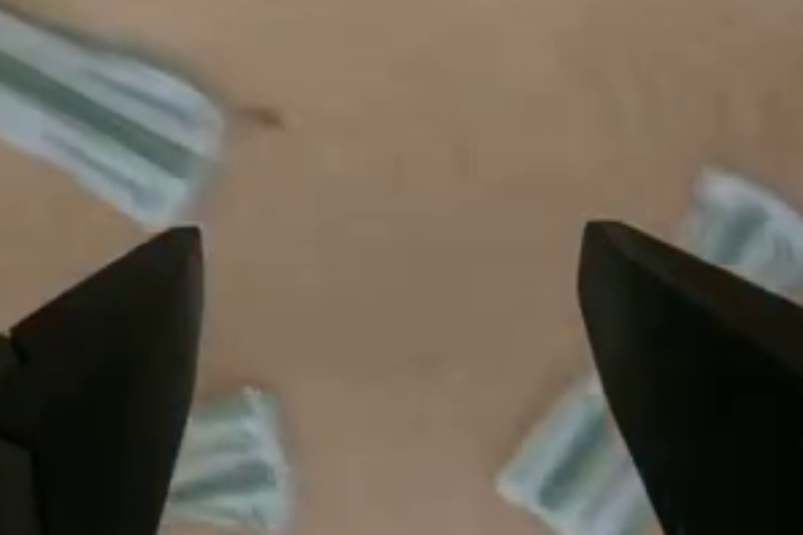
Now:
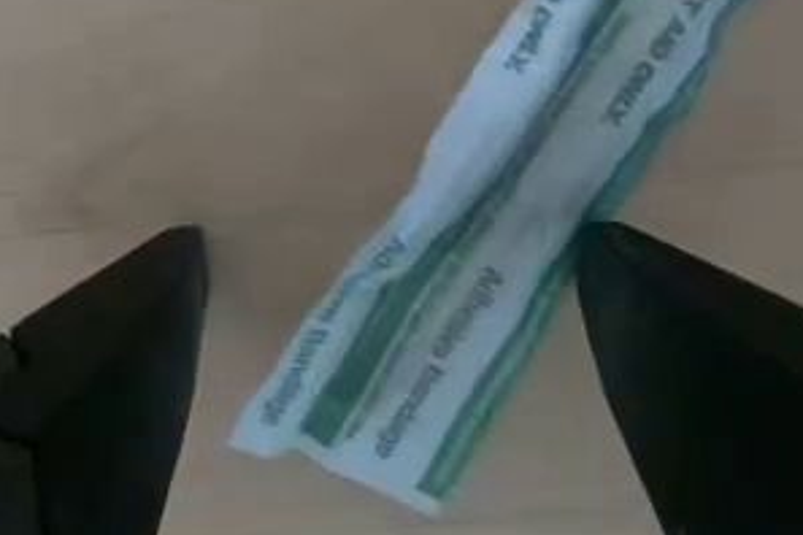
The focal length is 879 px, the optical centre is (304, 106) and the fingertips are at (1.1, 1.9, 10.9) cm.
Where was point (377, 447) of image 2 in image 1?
[581, 519]
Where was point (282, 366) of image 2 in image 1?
[521, 452]
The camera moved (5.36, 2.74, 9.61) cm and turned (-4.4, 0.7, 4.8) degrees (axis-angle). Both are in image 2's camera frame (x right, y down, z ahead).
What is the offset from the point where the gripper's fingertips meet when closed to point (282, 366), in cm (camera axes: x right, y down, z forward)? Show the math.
Match in image 1: (521, 452)
Lens distortion: small
Corrected for the turn = (521, 452) rotated by (4.4, -0.7, -4.8) degrees = (529, 357)
Shift in x = 529 - 282 = 247 px
Pixels from centre = 529 - 304 = 225 px
Depth = (focal length * move right - pixels from centre * move ahead) / shift = (879 * 5.36 - 225 * 9.61) / 247 = (4711.44 - 2162.25) / 247 = 2549.19 / 247 = 10.3 cm
Right of the camera = (x - centre x) * depth / focal length = (282 - 304) * 10.3 / 879 = -0.3 cm
Down from the camera = (y - centre y) * depth / focal length = (366 - 106) * 10.3 / 879 = 3.0 cm
Offset = (right, down, depth) - fingertips = (-0.3, 3.0, 10.3) - (1.1, 1.9, 10.9) = (-1.4, 1.1, -0.6) cm
If I closed now, would that point be between the fingertips? yes
